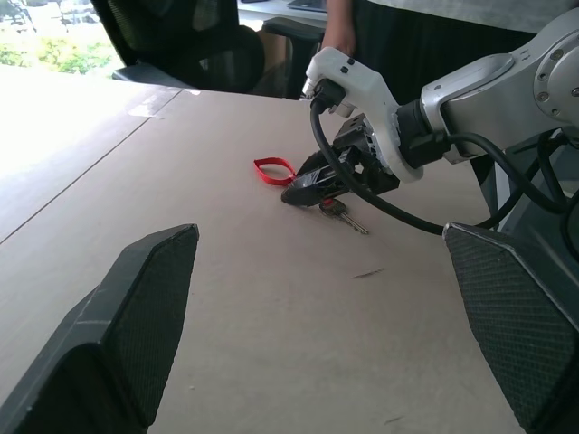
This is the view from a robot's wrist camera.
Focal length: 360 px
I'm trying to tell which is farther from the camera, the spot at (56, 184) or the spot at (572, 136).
spot at (56, 184)

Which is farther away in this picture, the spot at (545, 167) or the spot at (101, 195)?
spot at (101, 195)

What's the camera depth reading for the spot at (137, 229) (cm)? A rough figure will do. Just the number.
29

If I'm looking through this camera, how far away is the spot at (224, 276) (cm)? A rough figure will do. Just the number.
26

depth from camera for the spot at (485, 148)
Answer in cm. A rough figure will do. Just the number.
22

